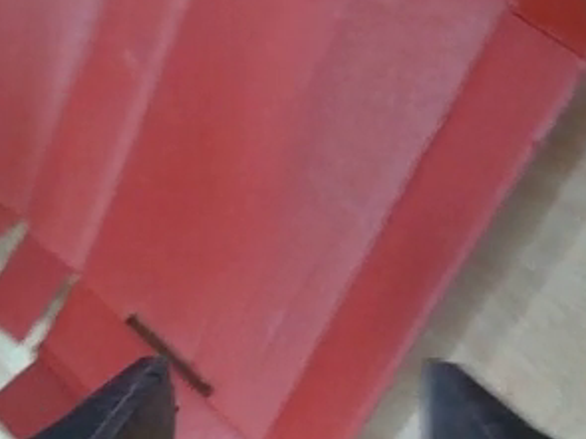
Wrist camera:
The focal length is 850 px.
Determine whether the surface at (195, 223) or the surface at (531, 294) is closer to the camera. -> the surface at (531, 294)
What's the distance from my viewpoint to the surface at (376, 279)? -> 20 cm
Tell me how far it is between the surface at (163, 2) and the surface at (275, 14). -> 3 cm
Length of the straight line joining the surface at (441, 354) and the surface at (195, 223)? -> 7 cm
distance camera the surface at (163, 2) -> 22 cm
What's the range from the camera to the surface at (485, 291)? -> 20 cm
